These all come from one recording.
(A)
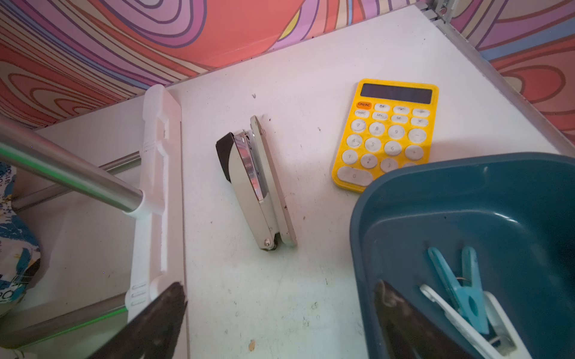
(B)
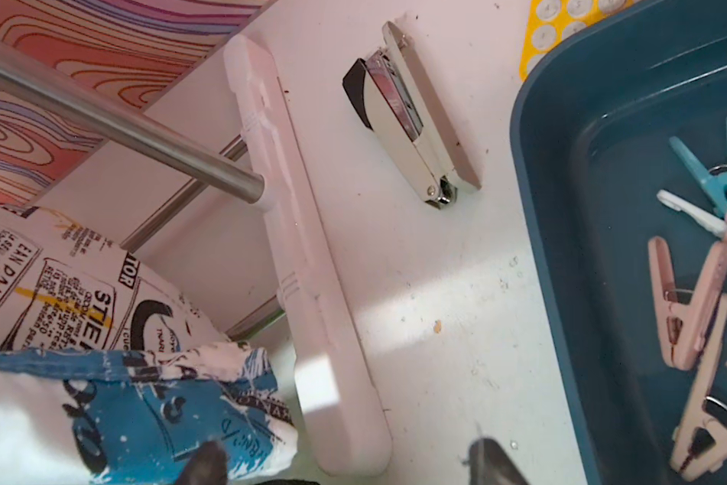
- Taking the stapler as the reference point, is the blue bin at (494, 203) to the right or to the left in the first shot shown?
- right
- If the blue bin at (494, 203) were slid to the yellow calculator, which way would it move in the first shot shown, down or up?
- up
